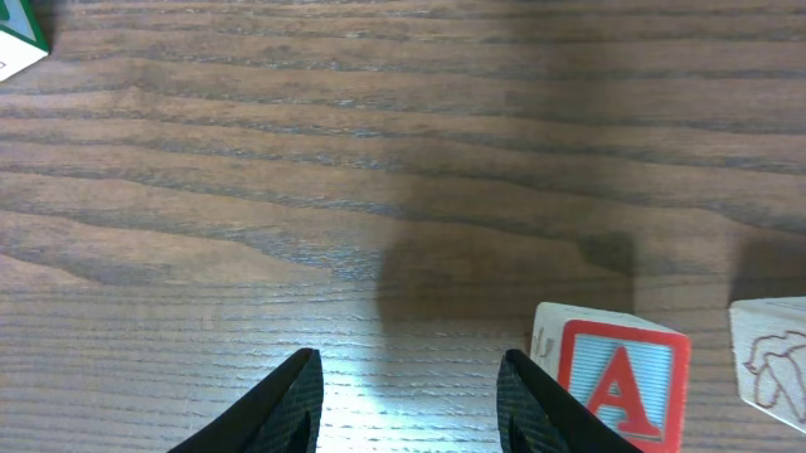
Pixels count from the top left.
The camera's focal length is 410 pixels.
The green-edged block at pixel column 23, row 48, relative to the gripper: left side or right side?
Answer:
left
In the image, to point at the green-edged block at pixel column 23, row 48, up or down for the end effector?
Answer:
up
how far do I still have to push forward to be even with the green-edged block at pixel column 23, row 48
Answer:
around 3.2 inches
